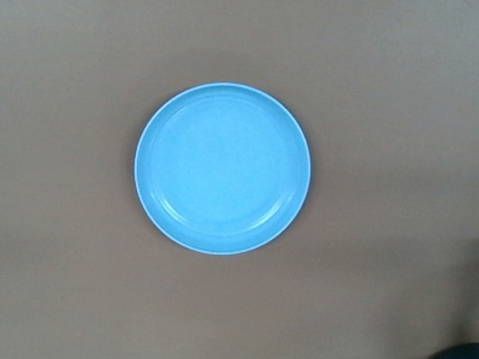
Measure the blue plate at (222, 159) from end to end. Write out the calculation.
Physical span: about 19.9 cm
Edge pixels: (135, 168), (309, 168)
Apparent span = 309 - 135 = 174 px
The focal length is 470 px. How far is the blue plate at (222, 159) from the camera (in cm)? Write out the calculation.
Distance = focal length * physical span / apparent span = 470 * 19.9 / 174 = 53.8 cm
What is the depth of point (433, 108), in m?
0.530
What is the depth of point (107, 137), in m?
0.545
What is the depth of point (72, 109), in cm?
53.6
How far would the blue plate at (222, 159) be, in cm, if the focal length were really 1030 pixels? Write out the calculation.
Distance = focal length * physical span / apparent span = 1030 * 19.9 / 174 = 117.8 cm
